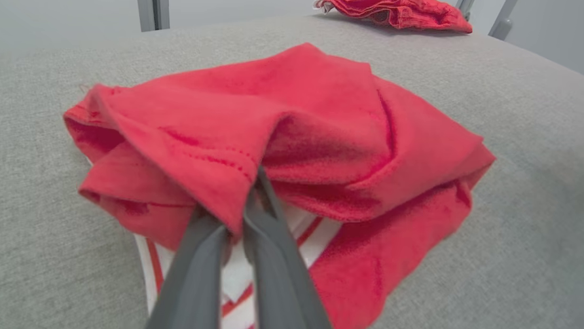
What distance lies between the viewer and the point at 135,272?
0.475 ft

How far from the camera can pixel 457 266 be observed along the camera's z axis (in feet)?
0.632

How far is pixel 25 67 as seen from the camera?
25.4cm

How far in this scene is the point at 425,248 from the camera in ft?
0.581

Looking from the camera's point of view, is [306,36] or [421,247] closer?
[421,247]

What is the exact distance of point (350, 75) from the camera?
176 mm

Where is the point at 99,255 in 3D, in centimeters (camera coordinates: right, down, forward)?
(-9.3, 4.5, 14.5)

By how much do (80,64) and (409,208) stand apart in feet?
0.973

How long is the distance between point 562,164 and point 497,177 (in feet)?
0.259

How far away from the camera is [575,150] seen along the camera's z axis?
0.310 meters

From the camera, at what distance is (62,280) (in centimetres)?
13.3

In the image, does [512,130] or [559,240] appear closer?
[559,240]

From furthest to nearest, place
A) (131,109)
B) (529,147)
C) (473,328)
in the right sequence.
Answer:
(529,147) > (473,328) > (131,109)

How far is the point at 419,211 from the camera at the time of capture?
7.40 inches

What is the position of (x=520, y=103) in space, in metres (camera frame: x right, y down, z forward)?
(0.229, -0.062, 0.352)

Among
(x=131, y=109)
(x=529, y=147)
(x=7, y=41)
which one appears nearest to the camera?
(x=131, y=109)

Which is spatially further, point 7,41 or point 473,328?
point 7,41

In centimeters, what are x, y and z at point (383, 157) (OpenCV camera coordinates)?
(3.7, -0.3, 14.1)

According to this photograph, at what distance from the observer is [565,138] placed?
0.321 m

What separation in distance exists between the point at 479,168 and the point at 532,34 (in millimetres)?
1228

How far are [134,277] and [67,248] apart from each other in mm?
38

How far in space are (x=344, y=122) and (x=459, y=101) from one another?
0.760ft

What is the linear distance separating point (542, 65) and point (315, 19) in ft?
0.991
